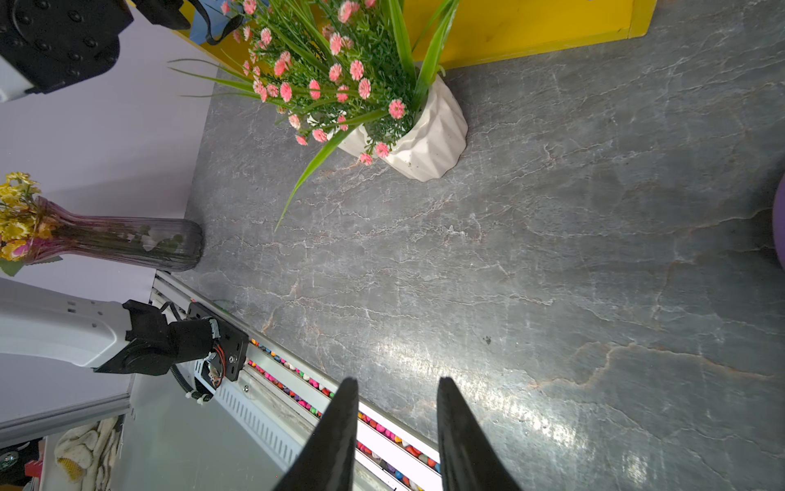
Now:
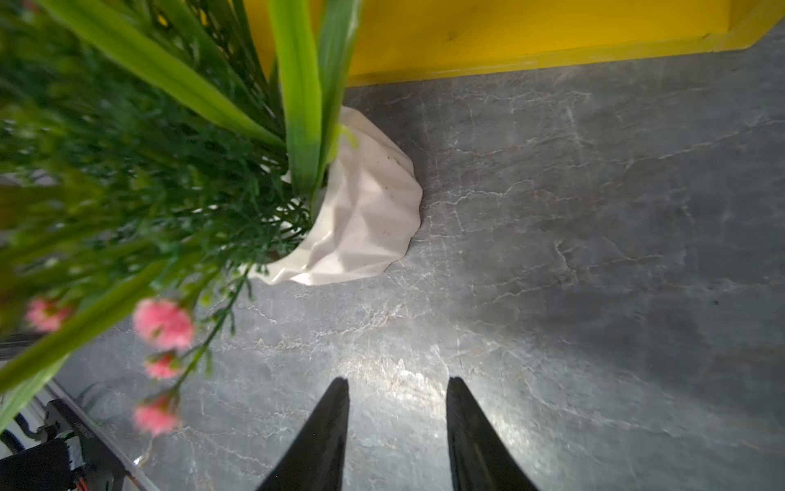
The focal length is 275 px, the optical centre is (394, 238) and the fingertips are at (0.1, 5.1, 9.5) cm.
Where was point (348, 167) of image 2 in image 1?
[436, 92]
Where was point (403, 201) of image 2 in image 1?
[459, 125]
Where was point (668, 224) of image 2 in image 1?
[604, 127]
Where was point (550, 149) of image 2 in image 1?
[542, 96]
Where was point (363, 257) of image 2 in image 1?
[437, 148]
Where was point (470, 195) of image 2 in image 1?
[496, 126]
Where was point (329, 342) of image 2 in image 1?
[404, 224]
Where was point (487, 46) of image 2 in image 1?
[508, 42]
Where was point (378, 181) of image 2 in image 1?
[449, 106]
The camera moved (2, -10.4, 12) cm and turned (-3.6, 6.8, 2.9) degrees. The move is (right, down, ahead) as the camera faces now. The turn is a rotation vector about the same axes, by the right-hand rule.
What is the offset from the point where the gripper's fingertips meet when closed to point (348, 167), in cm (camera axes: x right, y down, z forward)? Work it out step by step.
Same point in image 1: (436, 92)
Lens distortion: small, but non-square pixels can throw off triangulation
Estimated depth ~ 10.4 cm
Right of the camera ~ -1.8 cm
Down from the camera ~ -2.5 cm
From the fingertips = (right, down, depth) - fingertips = (-1.8, -2.5, 10.4) - (0.1, 5.1, 9.5) = (-1.9, -7.6, 0.9) cm
Is that point where the fingertips would close? no
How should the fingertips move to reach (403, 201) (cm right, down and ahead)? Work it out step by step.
Same point in image 1: (459, 125)
Lens distortion: small, but non-square pixels can throw off triangulation
Estimated depth ~ 14.2 cm
Right of the camera = (x - centre x) * depth / focal length = (403 - 394) * 14.2 / 275 = 0.5 cm
Down from the camera = (y - centre y) * depth / focal length = (201 - 238) * 14.2 / 275 = -1.9 cm
From the fingertips = (right, down, depth) - fingertips = (0.5, -1.9, 14.2) - (0.1, 5.1, 9.5) = (0.4, -7.0, 4.7) cm
Is that point where the fingertips would close? no
